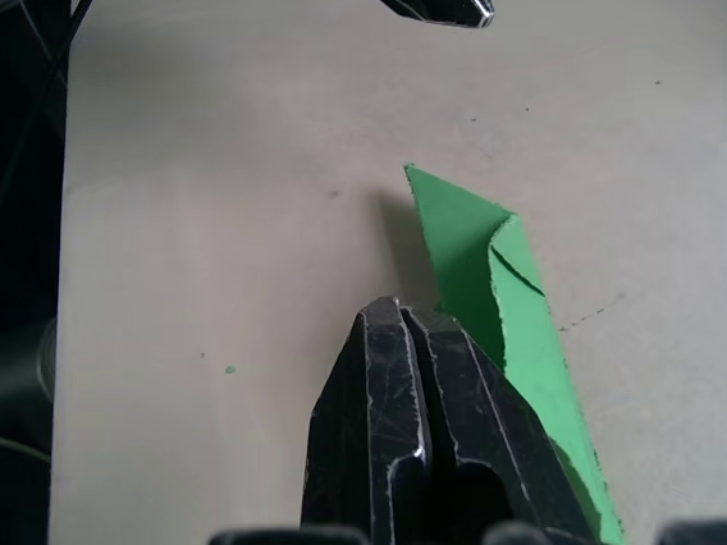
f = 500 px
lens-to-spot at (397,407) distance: 2.5 inches
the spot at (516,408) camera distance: 2.6 inches
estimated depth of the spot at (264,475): 6.0 inches
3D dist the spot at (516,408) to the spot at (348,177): 6.8 inches
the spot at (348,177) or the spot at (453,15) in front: The spot at (453,15)
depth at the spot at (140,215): 8.4 inches
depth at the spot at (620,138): 9.3 inches
